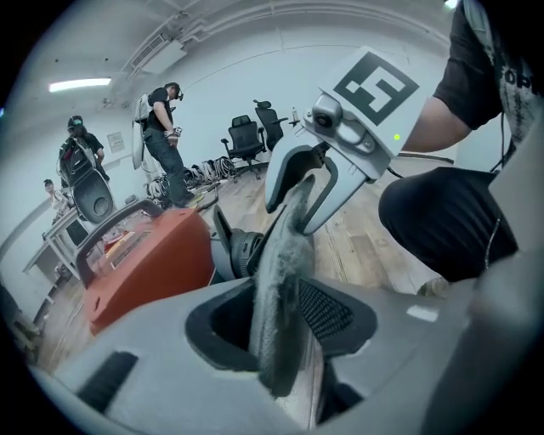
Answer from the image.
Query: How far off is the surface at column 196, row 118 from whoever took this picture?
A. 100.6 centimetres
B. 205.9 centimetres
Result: B
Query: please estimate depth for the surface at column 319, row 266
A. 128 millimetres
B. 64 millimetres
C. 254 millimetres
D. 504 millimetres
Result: D
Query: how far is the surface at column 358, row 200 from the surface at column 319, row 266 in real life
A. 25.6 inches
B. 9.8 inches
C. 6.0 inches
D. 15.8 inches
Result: A
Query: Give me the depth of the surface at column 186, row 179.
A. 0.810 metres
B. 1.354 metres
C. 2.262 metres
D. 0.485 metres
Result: C
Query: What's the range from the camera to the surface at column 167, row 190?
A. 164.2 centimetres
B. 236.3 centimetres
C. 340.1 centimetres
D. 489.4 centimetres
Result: B
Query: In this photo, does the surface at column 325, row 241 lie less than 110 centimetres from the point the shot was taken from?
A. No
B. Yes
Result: B
